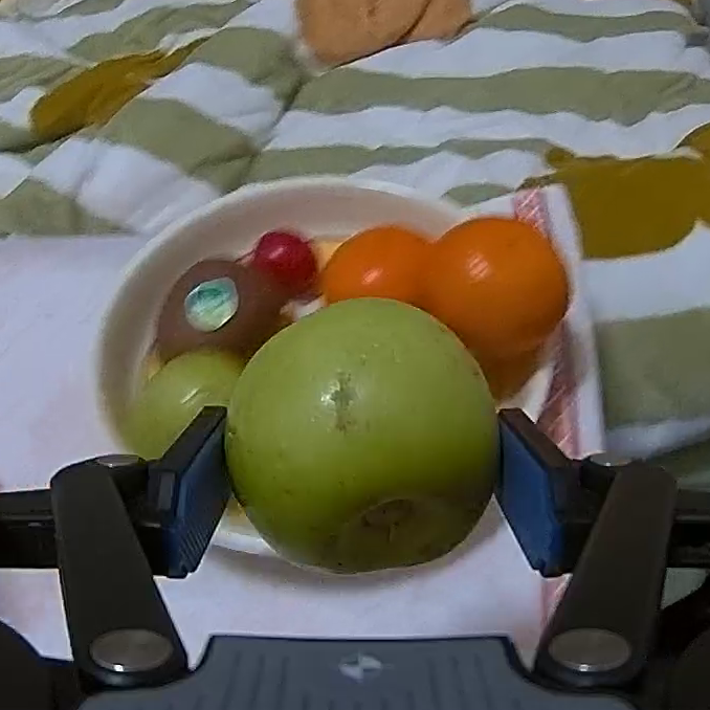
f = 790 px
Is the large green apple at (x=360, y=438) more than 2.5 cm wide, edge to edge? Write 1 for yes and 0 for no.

1

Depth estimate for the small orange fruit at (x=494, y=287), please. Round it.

30 cm

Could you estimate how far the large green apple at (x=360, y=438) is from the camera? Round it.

11 cm

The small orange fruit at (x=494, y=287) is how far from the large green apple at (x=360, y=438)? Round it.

19 cm

